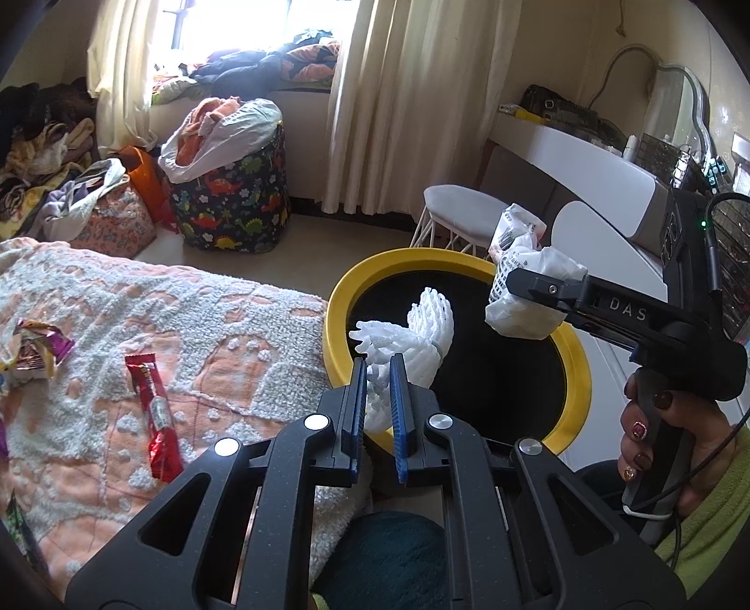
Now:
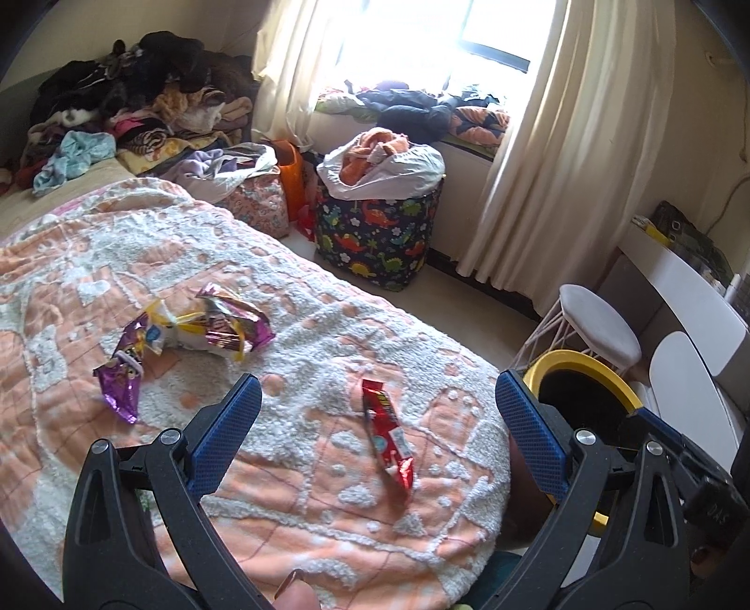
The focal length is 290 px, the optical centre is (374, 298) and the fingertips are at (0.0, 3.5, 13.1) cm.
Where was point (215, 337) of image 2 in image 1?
[22, 362]
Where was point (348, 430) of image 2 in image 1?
[128, 412]
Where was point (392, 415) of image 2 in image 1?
[151, 386]
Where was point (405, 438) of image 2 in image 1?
[162, 408]
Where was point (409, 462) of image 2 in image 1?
[162, 435]
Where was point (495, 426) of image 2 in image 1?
[296, 367]
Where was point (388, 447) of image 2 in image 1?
[149, 421]
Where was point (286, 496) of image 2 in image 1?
[92, 489]
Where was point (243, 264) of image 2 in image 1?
[57, 287]
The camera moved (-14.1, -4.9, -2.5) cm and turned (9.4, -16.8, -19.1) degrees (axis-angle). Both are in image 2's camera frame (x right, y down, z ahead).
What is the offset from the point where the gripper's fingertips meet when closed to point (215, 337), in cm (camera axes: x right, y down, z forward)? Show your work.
In image 1: (22, 362)
Lens distortion: too large to triangulate
Depth by eye: about 19.8 cm
Right of the camera: about -12.3 cm
Down from the camera: about 3.0 cm
From the fingertips = (right, down, depth) - fingertips = (-12.3, 3.0, 19.8) - (0.0, 3.5, 13.1) = (-12.3, -0.5, 6.7) cm
Would the fingertips close on that exact spot? no
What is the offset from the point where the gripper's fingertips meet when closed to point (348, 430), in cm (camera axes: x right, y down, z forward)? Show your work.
In image 1: (128, 412)
Lens distortion: too large to triangulate
Depth by eye: about 21.2 cm
Right of the camera: about -2.1 cm
Down from the camera: about 10.4 cm
From the fingertips = (right, down, depth) - fingertips = (-2.1, 10.4, 21.2) - (0.0, 3.5, 13.1) = (-2.1, 6.9, 8.1) cm
Would the fingertips close on that exact spot? no
